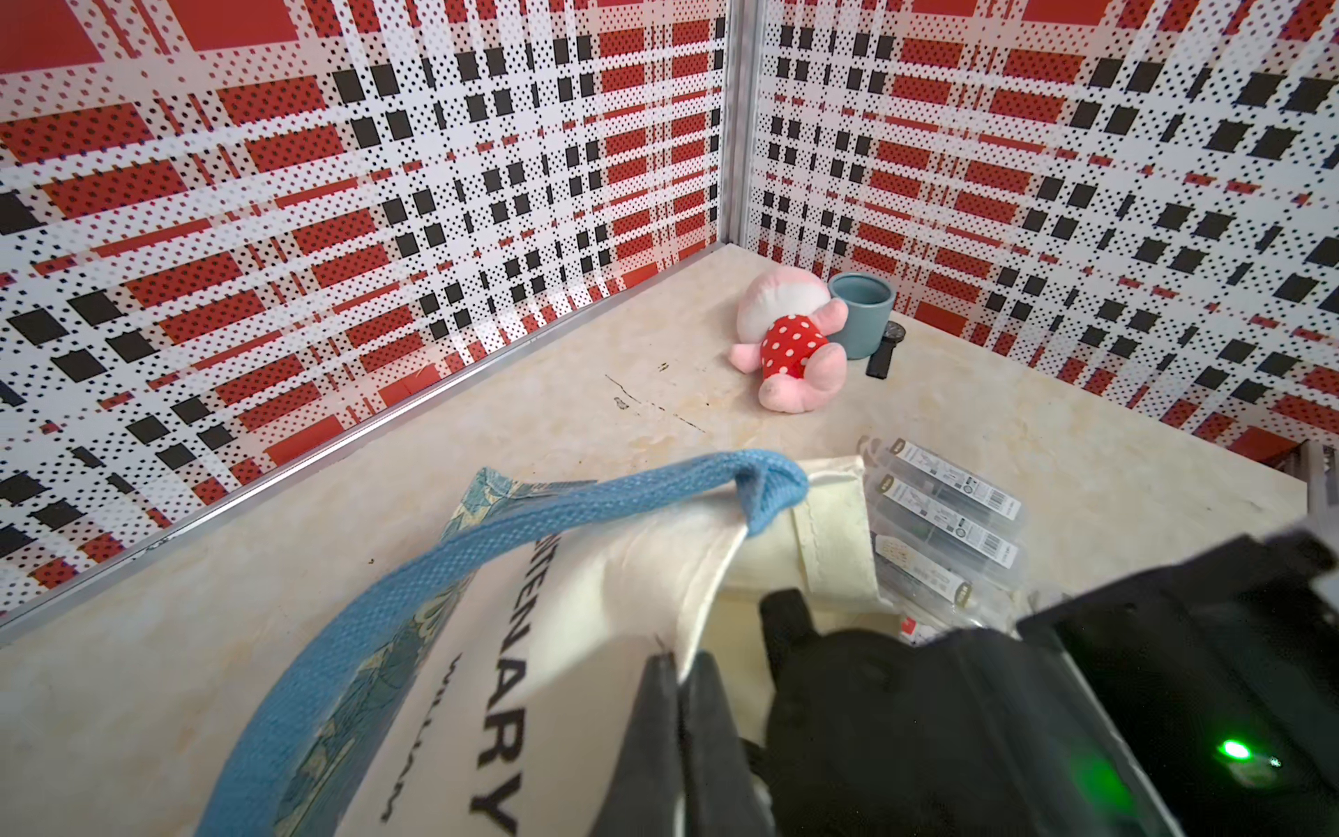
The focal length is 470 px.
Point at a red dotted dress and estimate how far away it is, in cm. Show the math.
Location: (792, 341)
Endpoints: (768, 377), (809, 321)
Apparent span = sqrt((809 - 768)^2 + (377 - 321)^2) = 69 px
Actual span ≈ 6.9 cm
Depth = focal length * actual span / apparent span = 470 * 6.9 / 69 = 47.0 cm
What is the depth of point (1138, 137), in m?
0.453
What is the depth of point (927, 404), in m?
0.523
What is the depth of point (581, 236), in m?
0.645
